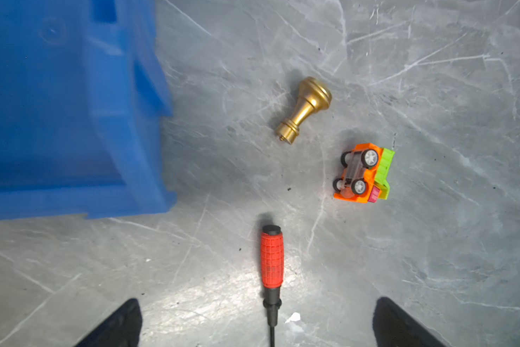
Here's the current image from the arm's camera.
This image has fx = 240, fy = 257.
how much do i slide the jaws over and up or down so they're lined up on the blue bin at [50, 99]
Round it.
6 in left; 2 in up
how much do i slide the jaws over and up or down so they're lined up on the brass knob
Round it.
2 in right; 2 in up
Please estimate the fingertips' distance from the screwdriver. Round it.
4 in
how much further forward from the fingertips to the brass knob
Round it.
5 in
side-to-side offset of the small orange-green toy truck from fingertips
Round it.
3 in right
What is the forward (approach-axis) distance from the jaw tips to the small orange-green toy truck? Round it.
4 in
